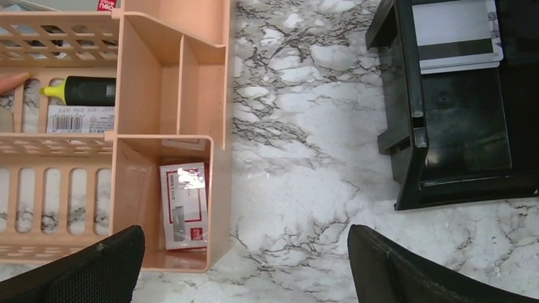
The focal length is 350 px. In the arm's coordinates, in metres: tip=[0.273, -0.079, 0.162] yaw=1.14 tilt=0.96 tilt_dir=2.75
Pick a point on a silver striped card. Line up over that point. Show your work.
Silver striped card: pixel (455, 35)
Going straight down, the gripper lands at: (261, 226)
Gap right in the picture ≈ 0.161 m
Gap up in the picture ≈ 0.157 m
Picture right, in the arm's axes = (cos(yaw), sin(yaw)) = (cos(1.14), sin(1.14)) = (0.418, 0.909)
Picture up, in the arm's axes = (-sin(yaw), cos(yaw)) = (-0.909, 0.418)
Move = gap right × picture right + gap up × picture up = 0.161 × (0.418, 0.909) + 0.157 × (-0.909, 0.418) = (-0.075, 0.212) m
Target = tip + move = (0.273, -0.079) + (-0.075, 0.212) = (0.198, 0.133) m
Distance to move = √((-0.075)² + 0.212²) = 0.225 m
Already lined up (within 0.02 m)? 0.225 ≥ 0.02, so no
